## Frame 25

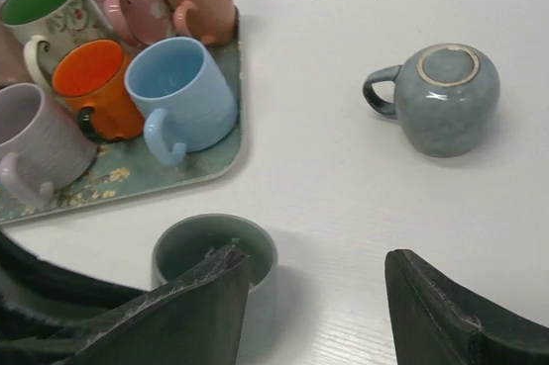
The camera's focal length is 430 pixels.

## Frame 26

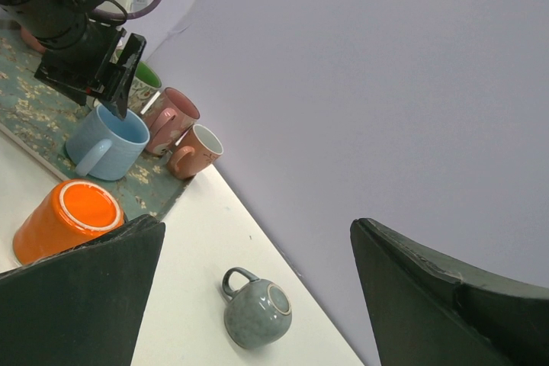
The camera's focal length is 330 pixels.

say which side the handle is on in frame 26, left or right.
left

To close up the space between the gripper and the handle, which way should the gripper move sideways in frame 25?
left

